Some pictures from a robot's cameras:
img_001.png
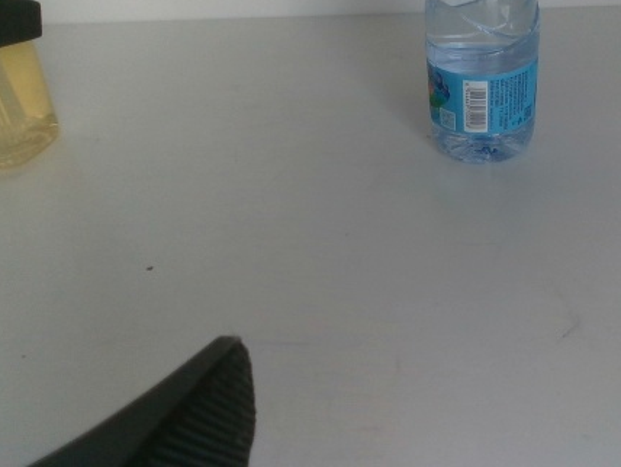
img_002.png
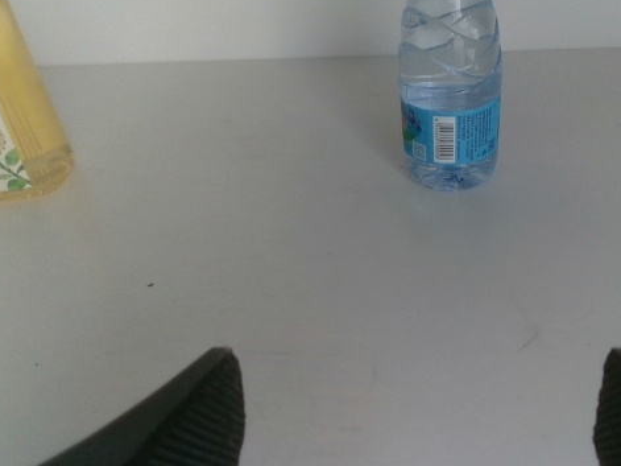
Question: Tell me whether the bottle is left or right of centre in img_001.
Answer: right

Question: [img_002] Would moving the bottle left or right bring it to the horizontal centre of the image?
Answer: right

